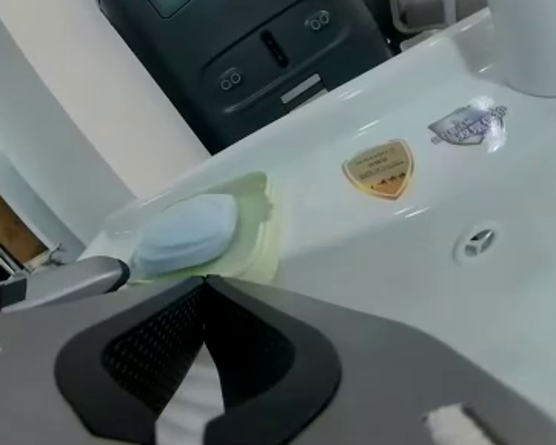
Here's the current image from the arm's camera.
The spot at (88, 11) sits 21.1 cm from the camera.
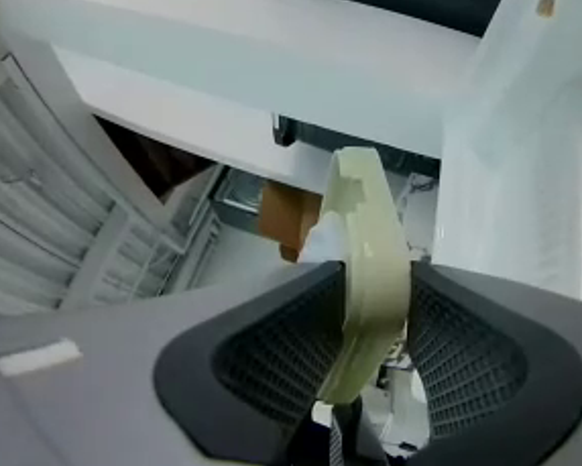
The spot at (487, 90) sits 31.7 cm from the camera.
